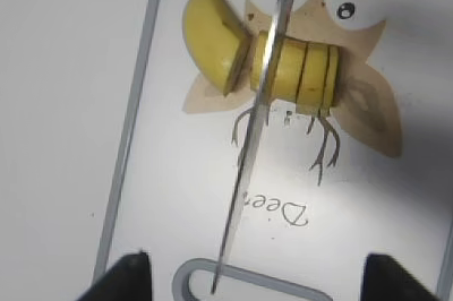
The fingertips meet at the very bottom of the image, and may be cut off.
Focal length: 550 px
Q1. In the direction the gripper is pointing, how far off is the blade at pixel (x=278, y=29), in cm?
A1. Around 23.2 centimetres to go.

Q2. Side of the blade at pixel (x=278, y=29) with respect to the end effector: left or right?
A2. Looks like right.

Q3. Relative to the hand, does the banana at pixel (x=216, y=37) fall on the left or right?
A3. Left, I think.

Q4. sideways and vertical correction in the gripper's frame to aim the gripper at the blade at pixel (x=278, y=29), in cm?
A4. It's 1.6 centimetres right and 2.3 centimetres up in the gripper's frame.

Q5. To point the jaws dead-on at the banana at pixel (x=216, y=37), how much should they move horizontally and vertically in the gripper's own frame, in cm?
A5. It's 2.0 centimetres left and 2.0 centimetres up.

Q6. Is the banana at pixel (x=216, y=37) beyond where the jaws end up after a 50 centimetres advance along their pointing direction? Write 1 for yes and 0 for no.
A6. 0

